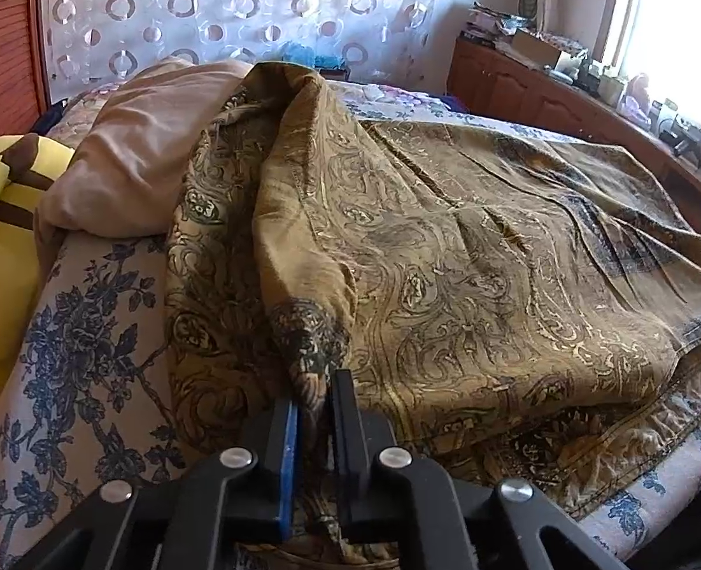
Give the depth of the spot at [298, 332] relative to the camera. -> 119 mm
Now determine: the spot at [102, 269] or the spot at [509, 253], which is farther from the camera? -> The spot at [509, 253]
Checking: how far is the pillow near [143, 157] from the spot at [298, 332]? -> 157 mm
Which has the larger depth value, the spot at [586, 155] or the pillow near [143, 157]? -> The spot at [586, 155]
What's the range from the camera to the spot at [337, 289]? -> 144 mm
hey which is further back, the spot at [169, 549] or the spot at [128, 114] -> The spot at [128, 114]
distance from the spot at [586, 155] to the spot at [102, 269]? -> 539 mm
